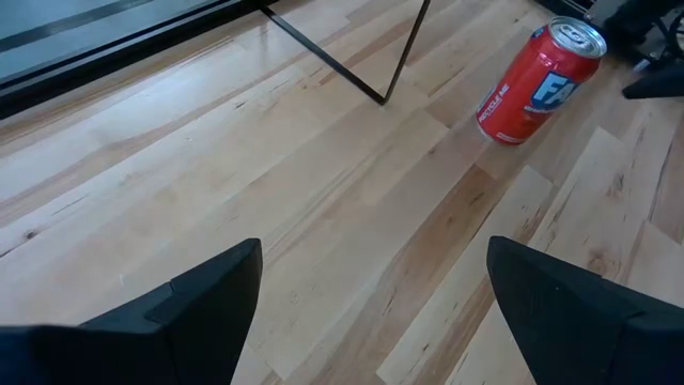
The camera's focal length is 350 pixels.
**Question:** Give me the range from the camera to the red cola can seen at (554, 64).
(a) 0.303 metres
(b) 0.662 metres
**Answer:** a

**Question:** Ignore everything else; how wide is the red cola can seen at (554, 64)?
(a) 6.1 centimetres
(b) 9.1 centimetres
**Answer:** a

